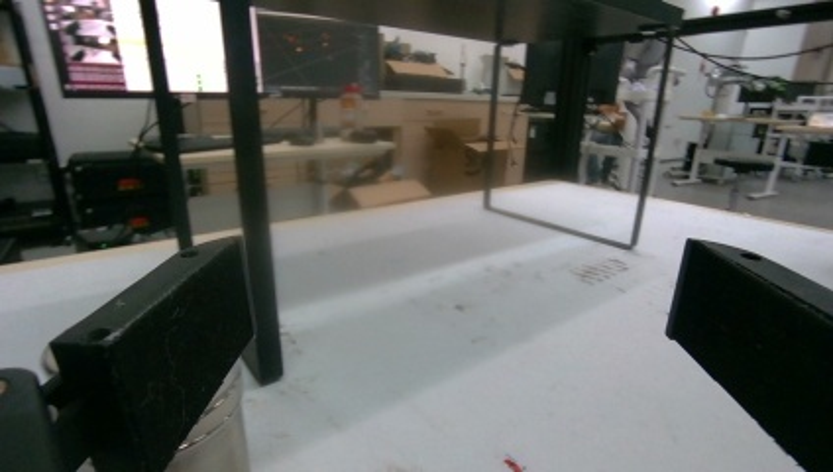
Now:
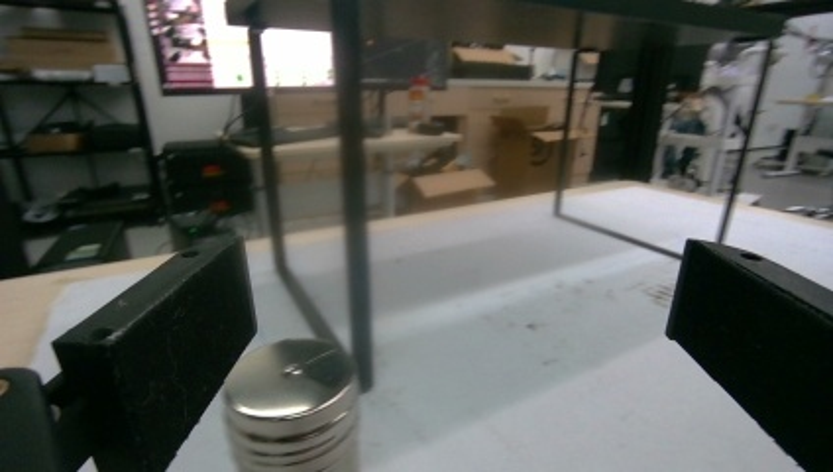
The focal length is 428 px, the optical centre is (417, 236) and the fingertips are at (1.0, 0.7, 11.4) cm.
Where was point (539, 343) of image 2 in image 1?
[467, 322]
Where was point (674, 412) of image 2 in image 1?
[603, 377]
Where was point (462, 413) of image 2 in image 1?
[383, 396]
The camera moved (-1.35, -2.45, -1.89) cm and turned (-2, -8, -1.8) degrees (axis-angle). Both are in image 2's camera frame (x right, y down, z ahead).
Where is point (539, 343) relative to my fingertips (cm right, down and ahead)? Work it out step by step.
Same point in image 1: (467, 322)
Lens distortion: small
With the camera's turn undone = (467, 322) rotated by (2, 8, 1.8) degrees = (526, 311)
Shift in y = 311 - 343 = -32 px
Pixels from centre = 311 - 236 = 75 px
Depth = (focal length × move down - pixels from centre × move ahead) / shift = (428 × (-2.45) - 75 × (-1.89)) / (-32) = (-1048.6 - (-141.75)) / (-32) = -906.85 / (-32) = 28.3 cm
Right of the camera = (x - centre x) × depth / focal length = (539 - 417) × 28.3 / 428 = 8.1 cm
Down from the camera = (y - centre y) × depth / focal length = (343 - 236) × 28.3 / 428 = 7.1 cm
Offset = (right, down, depth) - fingertips = (8.1, 7.1, 28.3) - (1.0, 0.7, 11.4) = (7.1, 6.4, 16.9) cm
Between the fingers? no
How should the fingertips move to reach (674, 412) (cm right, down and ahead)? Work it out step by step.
Same point in image 1: (603, 377)
Lens distortion: small
With the camera's turn undone = (603, 377) rotated by (2, 8, 1.8) degrees = (672, 377)
Shift in y = 377 - 412 = -35 px
Pixels from centre = 377 - 236 = 141 px
Depth = (focal length × move down - pixels from centre × move ahead) / shift = (428 × (-2.45) - 141 × (-1.89)) / (-35) = (-1048.6 - (-266.49)) / (-35) = -782.11 / (-35) = 22.3 cm
Right of the camera ≈ 13.5 cm
Down from the camera ≈ 9.3 cm
Offset = (right, down, depth) - fingertips = (13.5, 9.3, 22.3) - (1.0, 0.7, 11.4) = (12.5, 8.6, 10.9) cm
Between the fingers? no
